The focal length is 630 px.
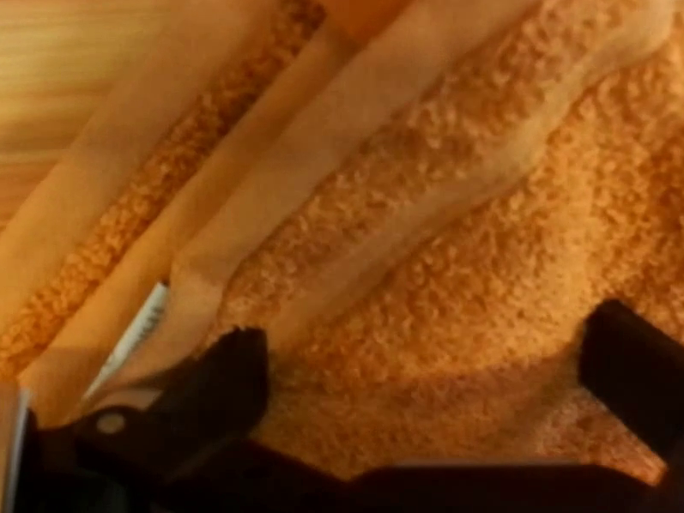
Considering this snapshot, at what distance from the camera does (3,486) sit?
3.36 inches

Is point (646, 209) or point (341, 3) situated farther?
point (646, 209)

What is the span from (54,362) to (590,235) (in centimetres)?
12.0

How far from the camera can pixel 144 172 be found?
0.407ft

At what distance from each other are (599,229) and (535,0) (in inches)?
2.09

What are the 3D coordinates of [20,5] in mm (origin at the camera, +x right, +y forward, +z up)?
(-57, 108, 44)

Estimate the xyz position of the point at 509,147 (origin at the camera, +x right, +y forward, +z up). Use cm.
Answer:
(3.2, 12.3, 2.1)

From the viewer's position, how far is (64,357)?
0.134 meters

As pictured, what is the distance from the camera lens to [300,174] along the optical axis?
0.123 m

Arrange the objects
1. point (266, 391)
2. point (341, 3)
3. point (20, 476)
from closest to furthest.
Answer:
point (20, 476) < point (341, 3) < point (266, 391)

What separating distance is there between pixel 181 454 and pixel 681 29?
12.1cm

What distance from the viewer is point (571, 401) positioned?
0.504 feet

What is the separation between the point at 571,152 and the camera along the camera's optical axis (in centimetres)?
13.2

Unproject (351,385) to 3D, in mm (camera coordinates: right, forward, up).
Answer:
(2, 145, -30)

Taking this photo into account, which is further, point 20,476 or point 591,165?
point 591,165

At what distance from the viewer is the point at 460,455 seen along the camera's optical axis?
6.04 inches

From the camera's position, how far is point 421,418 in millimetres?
148

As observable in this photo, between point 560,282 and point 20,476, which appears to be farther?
point 560,282

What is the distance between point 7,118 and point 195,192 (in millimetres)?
37

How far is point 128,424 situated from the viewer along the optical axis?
4.25 inches

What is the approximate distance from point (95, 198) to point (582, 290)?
10.7 centimetres

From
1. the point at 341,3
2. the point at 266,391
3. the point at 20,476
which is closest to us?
the point at 20,476

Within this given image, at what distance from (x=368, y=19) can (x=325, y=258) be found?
1.86 inches
